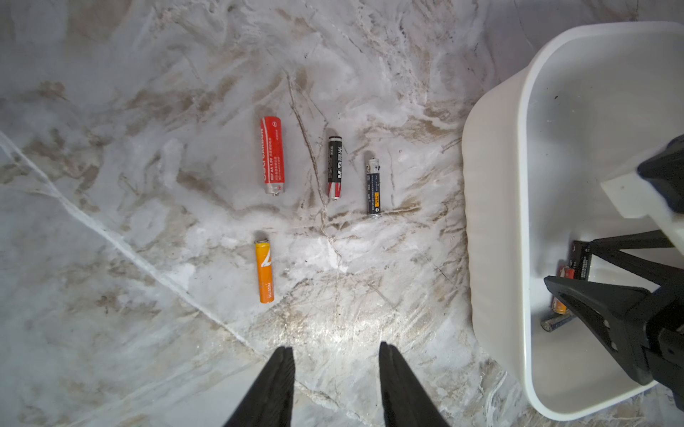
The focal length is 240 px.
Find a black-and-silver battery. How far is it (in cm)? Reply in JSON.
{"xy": [374, 163], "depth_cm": 18.0}
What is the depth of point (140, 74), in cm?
15.1
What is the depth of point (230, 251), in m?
0.175
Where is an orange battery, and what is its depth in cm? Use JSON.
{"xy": [264, 270], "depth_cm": 17.3}
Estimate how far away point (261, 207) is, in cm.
17.6
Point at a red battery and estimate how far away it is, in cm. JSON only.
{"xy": [271, 131], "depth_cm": 15.9}
